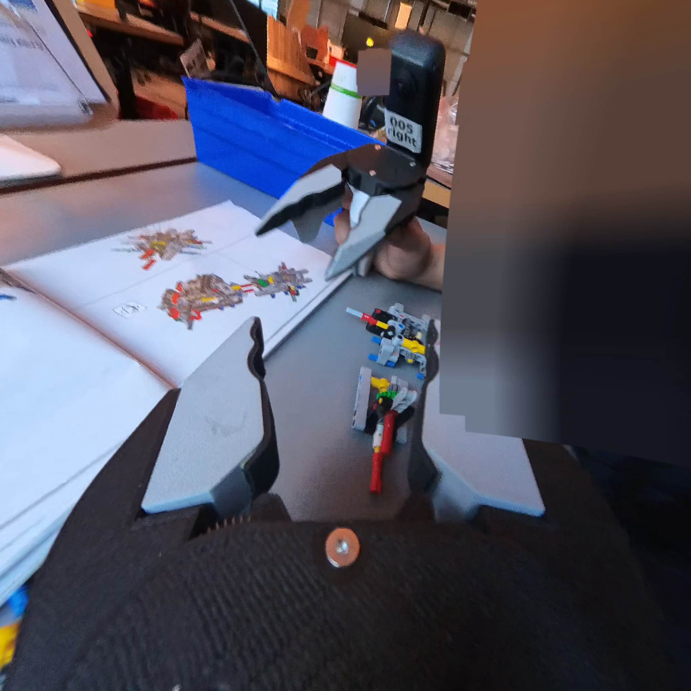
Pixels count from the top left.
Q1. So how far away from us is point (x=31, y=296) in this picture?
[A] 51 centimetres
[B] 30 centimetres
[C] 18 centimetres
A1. [C]

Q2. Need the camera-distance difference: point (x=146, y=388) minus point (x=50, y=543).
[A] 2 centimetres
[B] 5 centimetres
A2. [B]

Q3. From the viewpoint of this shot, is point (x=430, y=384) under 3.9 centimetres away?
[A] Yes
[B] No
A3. [B]

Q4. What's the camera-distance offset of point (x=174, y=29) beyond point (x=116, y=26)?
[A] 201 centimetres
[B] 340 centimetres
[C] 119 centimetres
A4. [A]

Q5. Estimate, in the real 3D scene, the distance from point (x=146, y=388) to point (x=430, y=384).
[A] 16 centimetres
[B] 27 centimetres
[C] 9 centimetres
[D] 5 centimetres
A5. [A]

